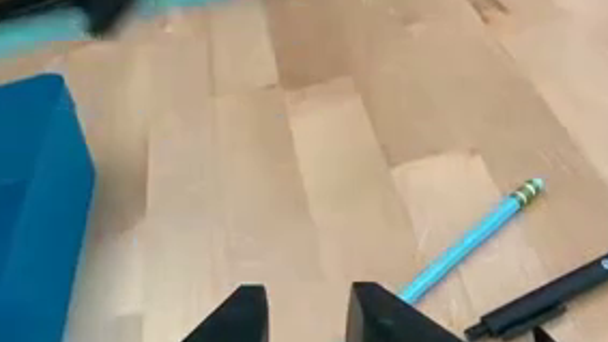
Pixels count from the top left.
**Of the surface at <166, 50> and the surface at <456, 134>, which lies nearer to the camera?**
the surface at <456, 134>

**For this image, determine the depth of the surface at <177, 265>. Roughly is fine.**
0.37 metres

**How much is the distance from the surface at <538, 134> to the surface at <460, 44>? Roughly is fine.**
0.11 metres

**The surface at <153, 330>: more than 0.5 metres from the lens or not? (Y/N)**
N

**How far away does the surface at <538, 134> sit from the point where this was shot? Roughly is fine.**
0.38 metres

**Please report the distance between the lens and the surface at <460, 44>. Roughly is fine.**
0.47 metres

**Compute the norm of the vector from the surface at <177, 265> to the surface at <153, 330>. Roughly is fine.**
0.04 metres

